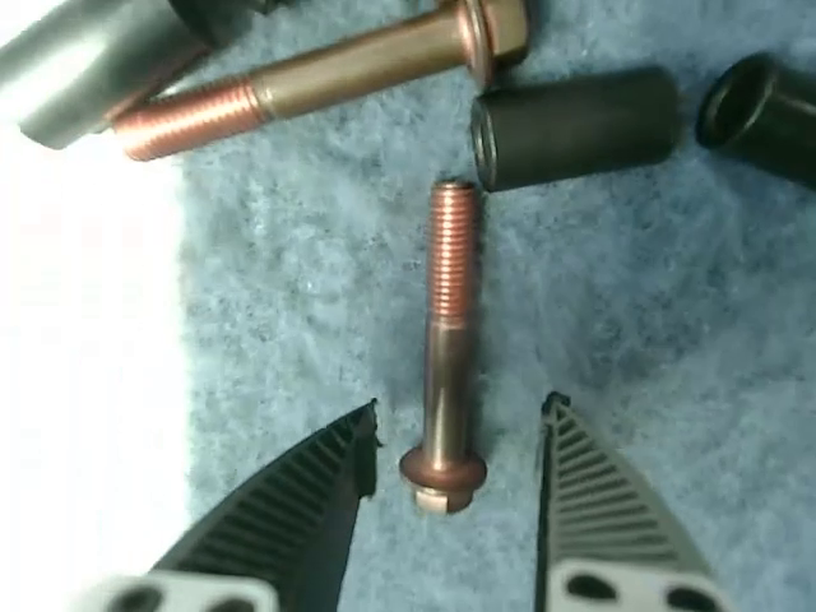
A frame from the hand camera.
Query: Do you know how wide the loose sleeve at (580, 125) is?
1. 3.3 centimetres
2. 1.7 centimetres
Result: 2.
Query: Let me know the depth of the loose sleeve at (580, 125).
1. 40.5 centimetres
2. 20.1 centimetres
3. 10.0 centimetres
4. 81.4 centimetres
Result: 3.
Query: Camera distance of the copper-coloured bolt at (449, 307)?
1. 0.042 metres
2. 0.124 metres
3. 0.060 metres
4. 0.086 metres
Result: 2.
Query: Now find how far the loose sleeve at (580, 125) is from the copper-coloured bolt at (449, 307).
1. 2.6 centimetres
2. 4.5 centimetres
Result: 2.
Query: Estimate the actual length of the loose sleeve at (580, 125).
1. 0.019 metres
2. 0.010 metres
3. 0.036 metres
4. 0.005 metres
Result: 3.
